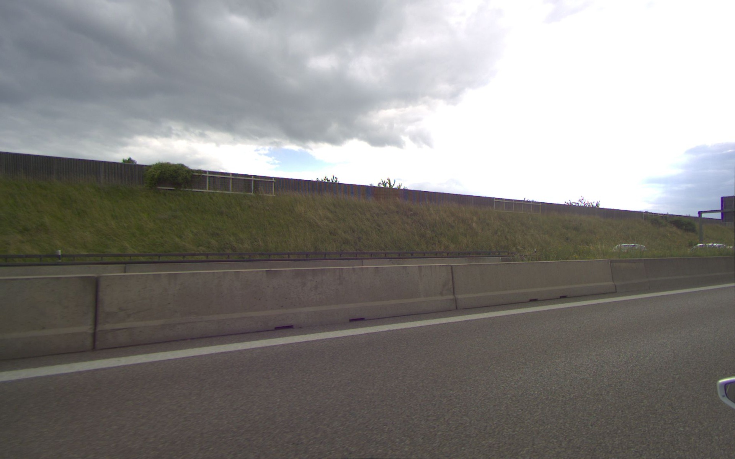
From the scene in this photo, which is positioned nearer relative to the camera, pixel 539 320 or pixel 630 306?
pixel 539 320

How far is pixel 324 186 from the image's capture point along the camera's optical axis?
41067 mm

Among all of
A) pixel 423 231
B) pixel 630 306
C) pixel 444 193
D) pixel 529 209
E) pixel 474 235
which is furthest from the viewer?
pixel 529 209

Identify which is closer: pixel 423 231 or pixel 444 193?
pixel 423 231

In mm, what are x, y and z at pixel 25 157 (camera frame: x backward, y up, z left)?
(-28688, 5453, 26261)

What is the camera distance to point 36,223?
2478 cm

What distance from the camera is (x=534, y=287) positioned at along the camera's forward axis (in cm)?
904

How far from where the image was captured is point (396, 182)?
5157 cm

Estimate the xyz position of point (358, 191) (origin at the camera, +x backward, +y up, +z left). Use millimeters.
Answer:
(-43151, 4435, 1404)

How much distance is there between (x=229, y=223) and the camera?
30972 millimetres

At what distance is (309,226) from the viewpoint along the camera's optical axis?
3394 centimetres

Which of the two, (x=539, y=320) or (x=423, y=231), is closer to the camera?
(x=539, y=320)

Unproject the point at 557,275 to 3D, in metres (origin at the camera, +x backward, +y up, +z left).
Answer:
(-9.63, -1.06, -4.77)

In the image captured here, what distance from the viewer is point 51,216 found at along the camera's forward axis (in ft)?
84.4

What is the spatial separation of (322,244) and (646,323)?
27.1 meters

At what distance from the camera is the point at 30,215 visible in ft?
82.4

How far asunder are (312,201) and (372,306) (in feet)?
106

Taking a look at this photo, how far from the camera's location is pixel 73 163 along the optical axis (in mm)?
30119

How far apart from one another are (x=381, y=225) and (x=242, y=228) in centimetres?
1386

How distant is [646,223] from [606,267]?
76551 mm

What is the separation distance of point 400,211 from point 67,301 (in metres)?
38.9

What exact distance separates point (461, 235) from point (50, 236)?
3530cm

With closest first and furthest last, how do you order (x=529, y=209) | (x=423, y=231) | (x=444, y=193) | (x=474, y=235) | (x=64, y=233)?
1. (x=64, y=233)
2. (x=423, y=231)
3. (x=474, y=235)
4. (x=444, y=193)
5. (x=529, y=209)
